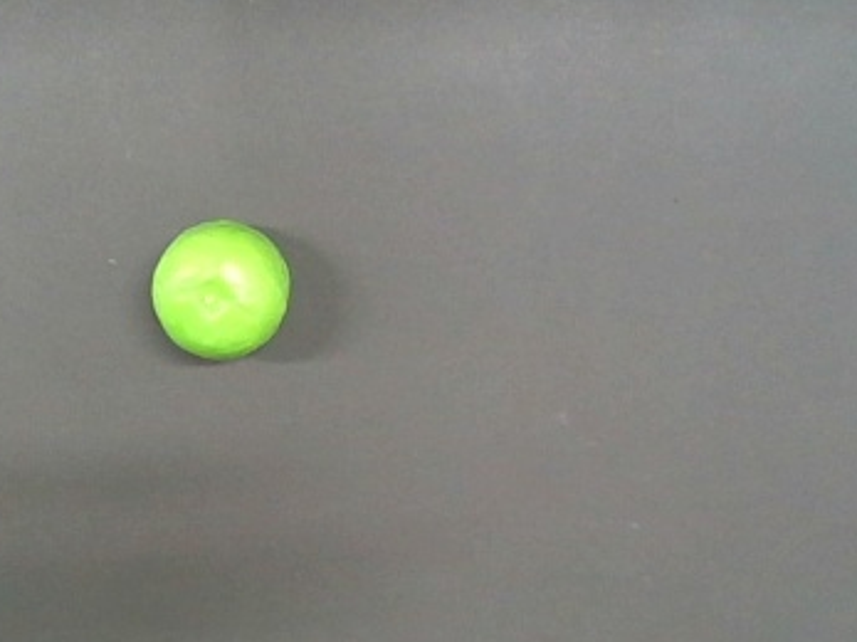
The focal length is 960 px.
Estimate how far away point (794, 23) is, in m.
0.54
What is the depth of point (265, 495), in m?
0.60
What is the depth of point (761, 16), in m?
0.54
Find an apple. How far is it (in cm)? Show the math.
Location: (223, 290)
Edges: (151, 291), (292, 291)
Apparent span = 292 − 151 = 141 px
Actual span ≈ 7.6 cm
Distance = focal length × actual span ÷ apparent span = 960 × 7.6 ÷ 141 = 51.7 cm
